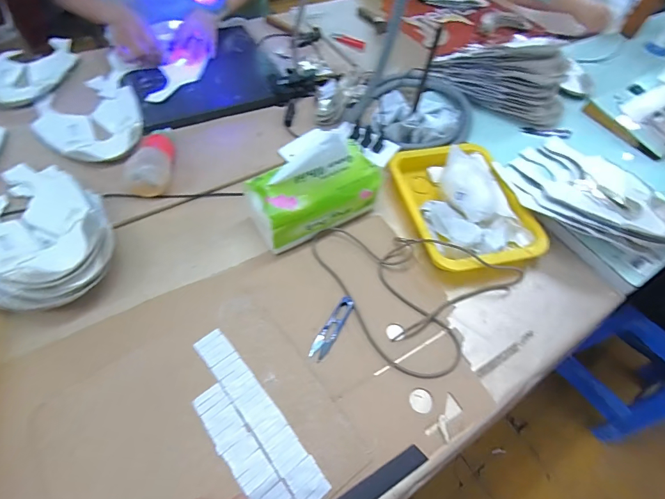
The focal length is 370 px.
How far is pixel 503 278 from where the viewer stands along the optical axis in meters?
0.575

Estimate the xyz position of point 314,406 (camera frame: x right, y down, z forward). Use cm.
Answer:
(-2.1, 19.2, 45.5)

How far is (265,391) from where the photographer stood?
0.460m

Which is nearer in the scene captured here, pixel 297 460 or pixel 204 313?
pixel 297 460

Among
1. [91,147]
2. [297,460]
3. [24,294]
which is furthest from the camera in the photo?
[91,147]

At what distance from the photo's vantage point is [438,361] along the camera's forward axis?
19.90 inches

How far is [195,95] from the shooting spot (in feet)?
2.437

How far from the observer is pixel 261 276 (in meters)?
0.558

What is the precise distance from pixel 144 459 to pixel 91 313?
0.208m

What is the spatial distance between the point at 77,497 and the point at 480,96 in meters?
0.879

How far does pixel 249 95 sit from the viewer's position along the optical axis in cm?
76.5

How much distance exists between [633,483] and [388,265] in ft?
3.690

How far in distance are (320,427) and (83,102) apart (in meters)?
0.744

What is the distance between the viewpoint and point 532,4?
1.082 m

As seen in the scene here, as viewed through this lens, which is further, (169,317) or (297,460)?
(169,317)

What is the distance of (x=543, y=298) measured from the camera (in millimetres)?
576

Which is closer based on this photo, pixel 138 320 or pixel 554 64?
pixel 138 320

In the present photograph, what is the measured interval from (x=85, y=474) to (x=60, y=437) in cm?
5.3

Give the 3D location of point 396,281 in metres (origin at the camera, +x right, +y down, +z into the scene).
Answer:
(0.098, 0.048, 0.567)

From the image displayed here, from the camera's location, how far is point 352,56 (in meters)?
0.927

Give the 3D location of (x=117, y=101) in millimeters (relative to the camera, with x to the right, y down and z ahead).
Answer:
(-427, -294, 739)

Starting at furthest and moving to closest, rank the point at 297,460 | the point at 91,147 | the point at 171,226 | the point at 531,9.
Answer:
the point at 531,9, the point at 91,147, the point at 171,226, the point at 297,460

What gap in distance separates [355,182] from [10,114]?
0.662 metres
